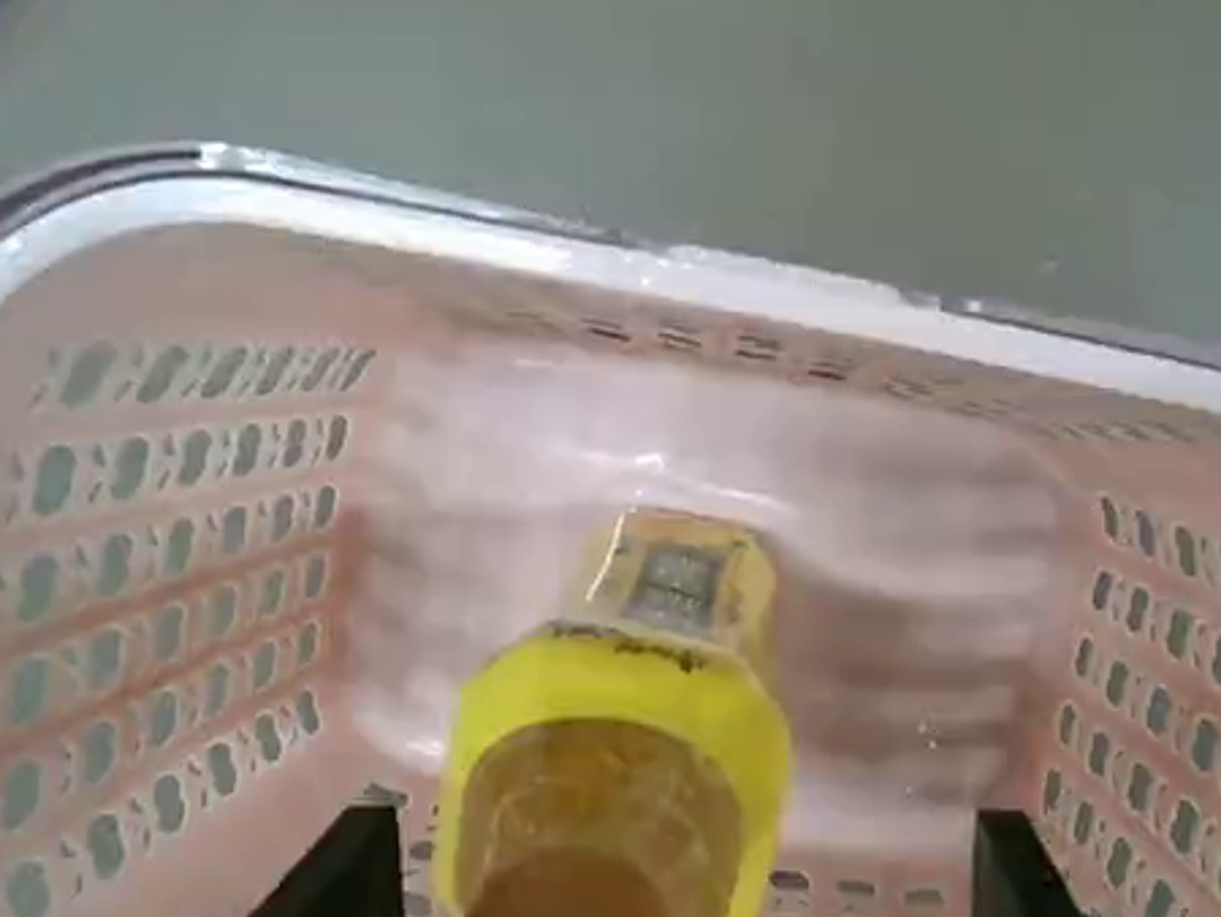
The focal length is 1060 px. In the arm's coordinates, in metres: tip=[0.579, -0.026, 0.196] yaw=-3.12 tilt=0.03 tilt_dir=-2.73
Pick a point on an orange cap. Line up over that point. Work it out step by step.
Orange cap: at (587, 869)
Spot straight below the gripper: (693, 820)
Gap right in the picture ≈ -0.014 m
Gap up in the picture ≈ 0.000 m
Picture right, in the arm's axes = (cos(yaw), sin(yaw)) = (cos(-3.12), sin(-3.12)) = (-1.000, -0.022)
Picture up, in the arm's axes = (-sin(yaw), cos(yaw)) = (0.022, -1.000)
Move = gap right · picture right + gap up · picture up = -0.014 · (-1.000, -0.022) + 0.000 · (0.022, -1.000) = (0.014, 0.000) m
Goal = tip + move = (0.579, -0.026) + (0.014, 0.000) = (0.593, -0.026) m
Length of the move = √(0.014² + 0.000²) = 0.014 m
Lined up before the move (within 0.02 m)? 0.014 < 0.02, so yes
